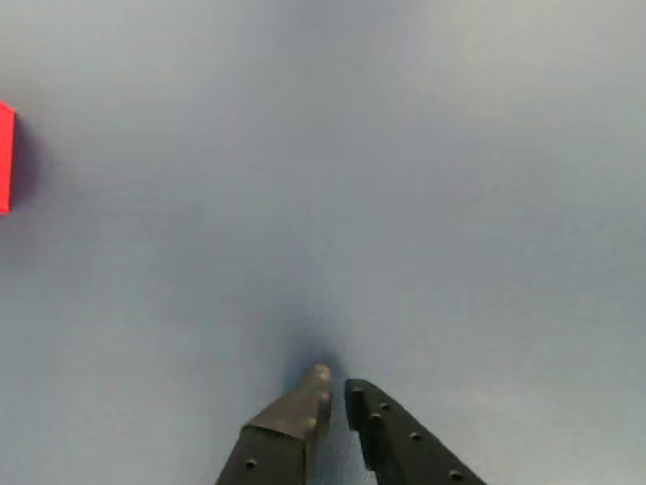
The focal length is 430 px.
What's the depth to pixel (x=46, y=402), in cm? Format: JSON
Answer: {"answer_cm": 12.3}
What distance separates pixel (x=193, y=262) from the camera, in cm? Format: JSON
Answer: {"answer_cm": 13.3}
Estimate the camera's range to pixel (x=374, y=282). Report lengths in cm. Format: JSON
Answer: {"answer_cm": 13.8}
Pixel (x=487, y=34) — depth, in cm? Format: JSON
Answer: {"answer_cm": 15.2}
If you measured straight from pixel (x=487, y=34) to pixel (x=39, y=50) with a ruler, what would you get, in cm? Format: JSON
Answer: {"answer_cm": 14.8}
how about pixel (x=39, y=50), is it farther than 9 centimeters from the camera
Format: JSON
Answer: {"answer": true}
